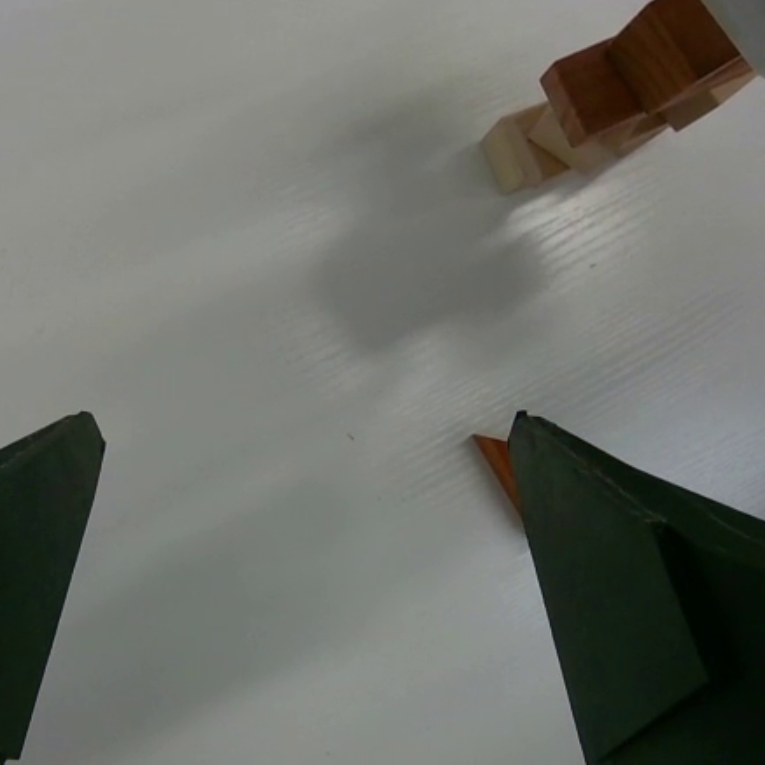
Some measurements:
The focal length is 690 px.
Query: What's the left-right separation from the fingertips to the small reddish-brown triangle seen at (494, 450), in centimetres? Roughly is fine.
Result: right: 8 centimetres
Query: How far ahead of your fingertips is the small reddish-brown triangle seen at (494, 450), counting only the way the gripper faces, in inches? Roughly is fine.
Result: 3 inches
